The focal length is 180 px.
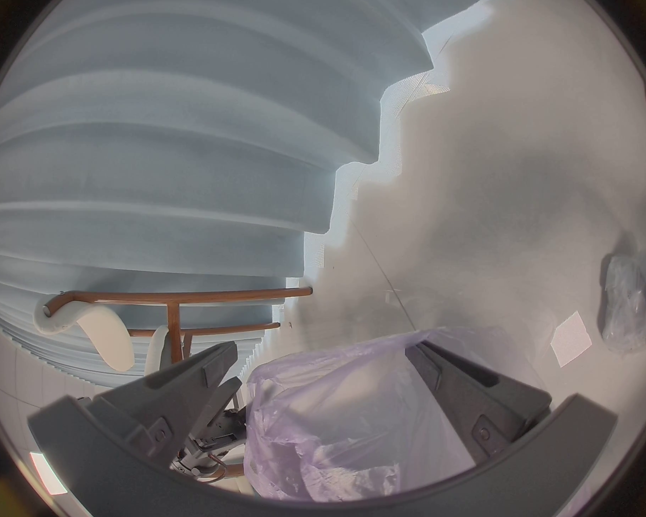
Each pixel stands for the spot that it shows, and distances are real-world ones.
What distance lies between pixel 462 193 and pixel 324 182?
29.3cm

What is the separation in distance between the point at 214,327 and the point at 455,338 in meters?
0.82

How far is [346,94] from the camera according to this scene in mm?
264

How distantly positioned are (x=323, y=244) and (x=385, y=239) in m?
0.23

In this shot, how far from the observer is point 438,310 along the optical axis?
0.797 ft

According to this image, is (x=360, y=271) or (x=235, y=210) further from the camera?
(x=360, y=271)

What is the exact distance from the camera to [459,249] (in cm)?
22.4

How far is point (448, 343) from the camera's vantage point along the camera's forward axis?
20.4cm

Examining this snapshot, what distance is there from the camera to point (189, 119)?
0.22 metres

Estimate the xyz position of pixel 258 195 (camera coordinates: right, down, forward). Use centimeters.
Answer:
(-12.5, -12.1, 33.5)

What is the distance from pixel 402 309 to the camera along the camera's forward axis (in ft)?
0.98

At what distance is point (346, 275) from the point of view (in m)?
0.44

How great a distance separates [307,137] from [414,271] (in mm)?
291

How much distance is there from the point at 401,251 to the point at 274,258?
341 millimetres

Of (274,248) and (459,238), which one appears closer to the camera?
(459,238)

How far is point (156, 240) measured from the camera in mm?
337

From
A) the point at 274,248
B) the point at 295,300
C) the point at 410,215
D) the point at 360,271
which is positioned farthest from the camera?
the point at 295,300

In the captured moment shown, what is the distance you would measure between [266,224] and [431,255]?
31.1 cm

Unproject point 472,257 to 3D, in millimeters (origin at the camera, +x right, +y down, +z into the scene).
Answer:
(203, -1, 207)

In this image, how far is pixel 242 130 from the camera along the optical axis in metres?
0.27

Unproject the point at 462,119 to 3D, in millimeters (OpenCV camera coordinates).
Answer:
(224, -222, 206)

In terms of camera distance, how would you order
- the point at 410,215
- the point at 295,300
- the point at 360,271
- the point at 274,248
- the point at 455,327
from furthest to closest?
the point at 295,300, the point at 274,248, the point at 360,271, the point at 410,215, the point at 455,327

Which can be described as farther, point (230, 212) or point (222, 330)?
point (222, 330)
